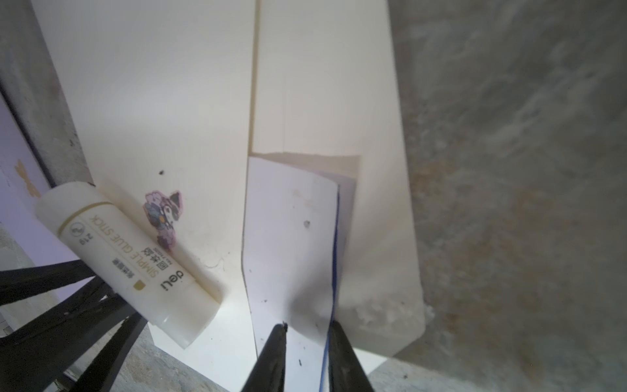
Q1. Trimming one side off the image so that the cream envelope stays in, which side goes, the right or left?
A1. Right.

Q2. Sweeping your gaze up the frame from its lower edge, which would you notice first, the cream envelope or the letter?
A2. The letter.

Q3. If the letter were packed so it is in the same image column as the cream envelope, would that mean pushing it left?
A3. Yes.

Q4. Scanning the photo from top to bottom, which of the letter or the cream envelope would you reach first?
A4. The cream envelope.

